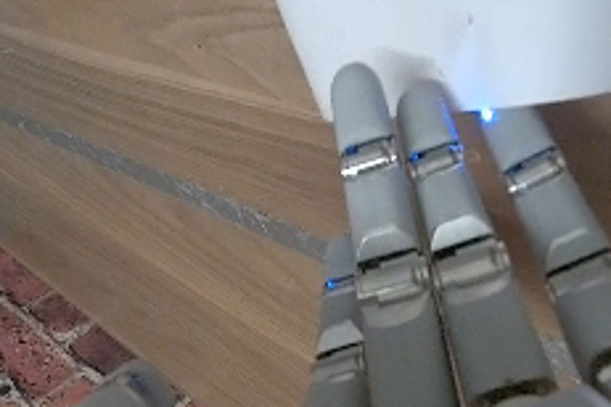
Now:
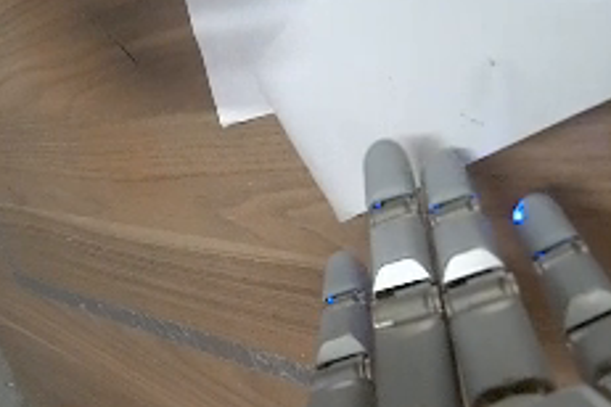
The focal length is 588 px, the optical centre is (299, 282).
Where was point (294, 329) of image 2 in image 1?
[216, 162]
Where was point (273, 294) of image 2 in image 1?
[197, 126]
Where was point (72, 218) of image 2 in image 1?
[7, 28]
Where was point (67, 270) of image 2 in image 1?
[5, 86]
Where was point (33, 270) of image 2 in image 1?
out of view
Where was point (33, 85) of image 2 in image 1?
out of view
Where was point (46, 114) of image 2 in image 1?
out of view
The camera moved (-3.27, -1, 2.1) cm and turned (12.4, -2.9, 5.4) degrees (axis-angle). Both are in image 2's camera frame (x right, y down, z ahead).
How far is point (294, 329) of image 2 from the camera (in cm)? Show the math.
In image 1: (216, 162)
Lens distortion: small, but non-square pixels can throw off triangulation
Estimated depth ≈ 35.3 cm
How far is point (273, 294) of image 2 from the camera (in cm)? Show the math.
In image 1: (197, 126)
Lens distortion: small, but non-square pixels can throw off triangulation
Estimated depth ≈ 35.4 cm
